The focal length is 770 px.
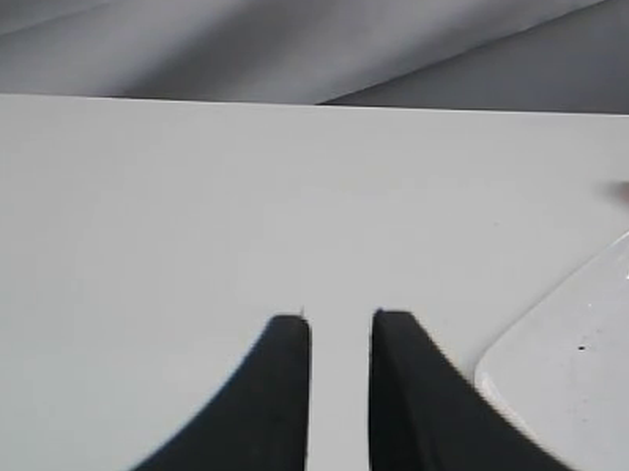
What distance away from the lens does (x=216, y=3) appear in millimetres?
831

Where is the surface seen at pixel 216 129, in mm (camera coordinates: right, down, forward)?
(-81, -87, 639)

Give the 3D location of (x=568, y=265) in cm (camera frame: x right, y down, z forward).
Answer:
(15.5, 1.8, 47.3)

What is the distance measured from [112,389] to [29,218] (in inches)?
7.28

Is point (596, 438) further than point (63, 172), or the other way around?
point (63, 172)

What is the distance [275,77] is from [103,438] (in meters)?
0.59

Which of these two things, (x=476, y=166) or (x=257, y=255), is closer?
(x=257, y=255)

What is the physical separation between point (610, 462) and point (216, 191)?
315 mm

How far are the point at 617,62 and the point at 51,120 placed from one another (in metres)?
0.59

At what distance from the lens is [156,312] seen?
438 millimetres

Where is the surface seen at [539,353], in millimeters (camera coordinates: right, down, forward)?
(117, 61, 404)

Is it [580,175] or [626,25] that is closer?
[580,175]

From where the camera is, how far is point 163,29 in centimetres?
85.3

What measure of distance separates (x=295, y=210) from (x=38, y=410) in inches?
8.52

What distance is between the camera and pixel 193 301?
17.57 inches

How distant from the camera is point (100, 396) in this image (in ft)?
1.26

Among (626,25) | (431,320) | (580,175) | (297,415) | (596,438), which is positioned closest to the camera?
(297,415)

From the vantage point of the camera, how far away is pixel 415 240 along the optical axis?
1.633ft

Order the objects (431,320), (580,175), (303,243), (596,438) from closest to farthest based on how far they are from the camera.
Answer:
(596,438), (431,320), (303,243), (580,175)

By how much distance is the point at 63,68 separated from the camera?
0.89 m

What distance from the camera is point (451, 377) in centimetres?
9.5

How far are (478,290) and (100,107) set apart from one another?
38.7 cm

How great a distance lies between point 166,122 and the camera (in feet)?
2.13
